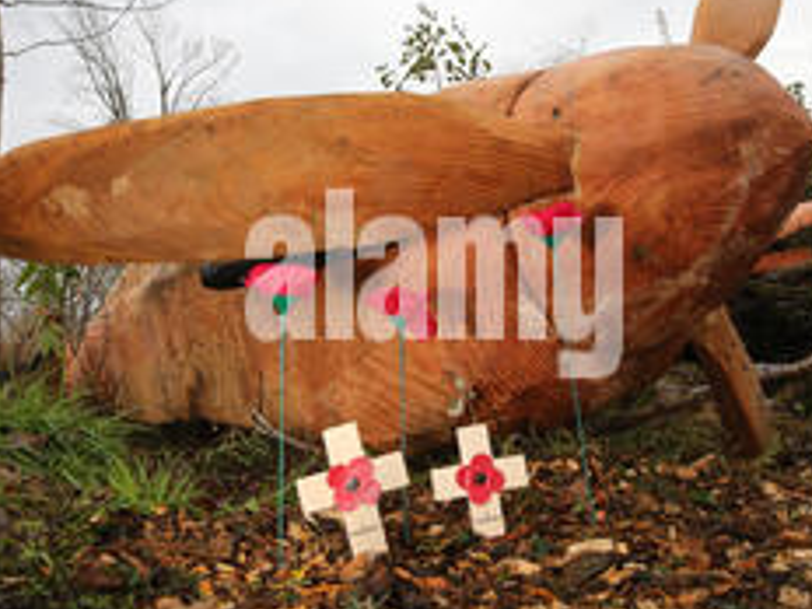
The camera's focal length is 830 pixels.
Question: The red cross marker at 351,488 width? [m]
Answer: 0.121 m

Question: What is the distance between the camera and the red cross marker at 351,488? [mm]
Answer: 917 mm

